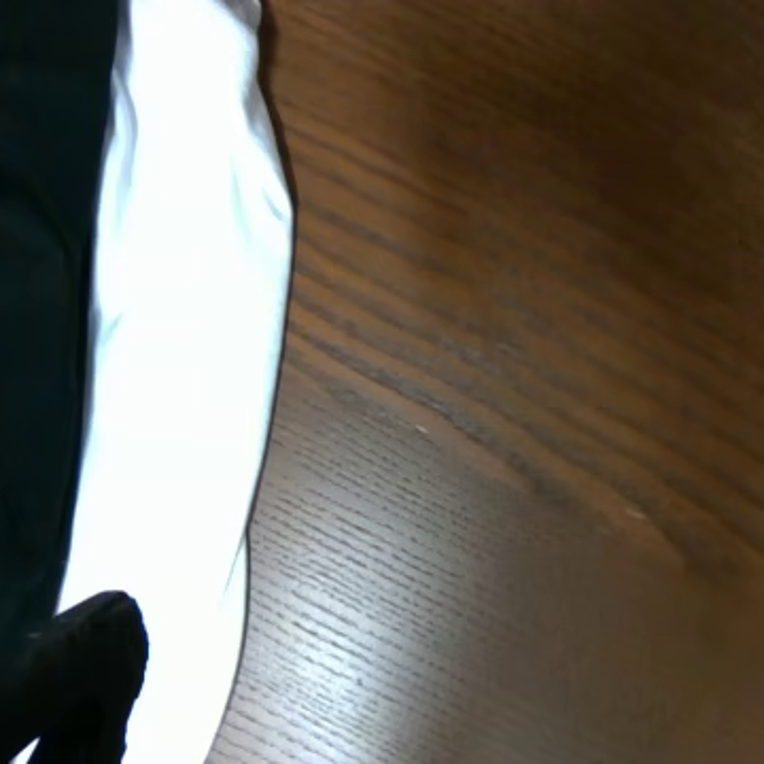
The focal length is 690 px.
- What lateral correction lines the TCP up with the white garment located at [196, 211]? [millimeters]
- left by 87 mm
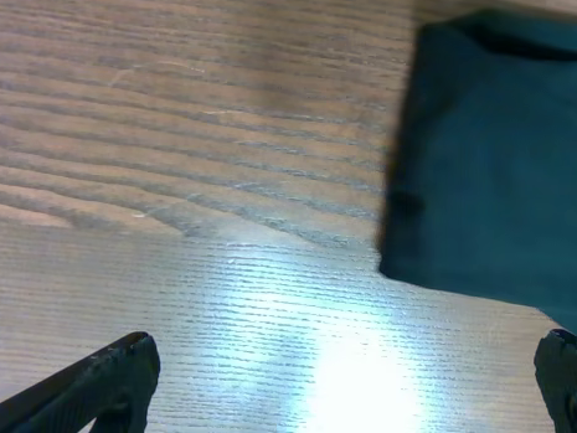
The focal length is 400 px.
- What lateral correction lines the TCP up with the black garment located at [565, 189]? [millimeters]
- right by 127 mm
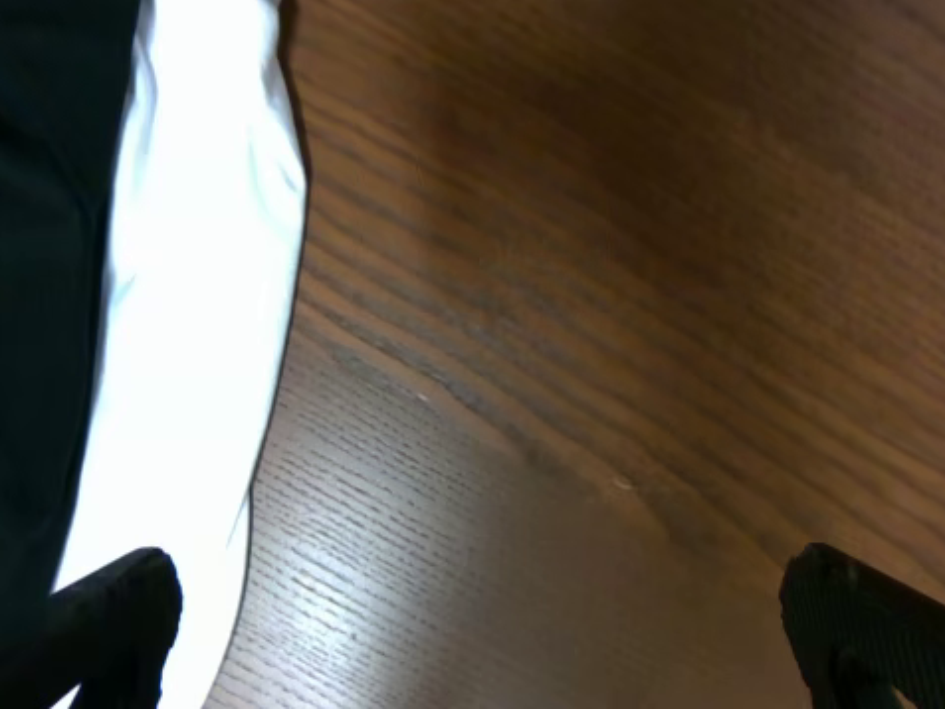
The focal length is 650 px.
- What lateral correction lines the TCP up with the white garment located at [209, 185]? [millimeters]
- left by 90 mm
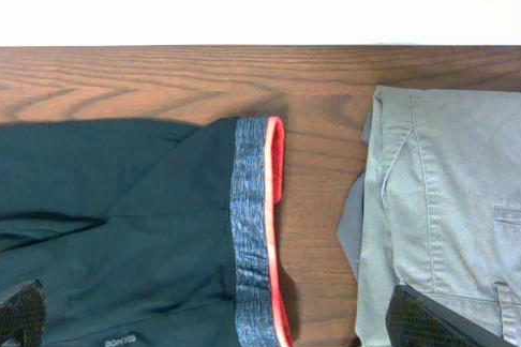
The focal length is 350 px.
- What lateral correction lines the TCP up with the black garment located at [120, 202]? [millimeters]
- left by 119 mm
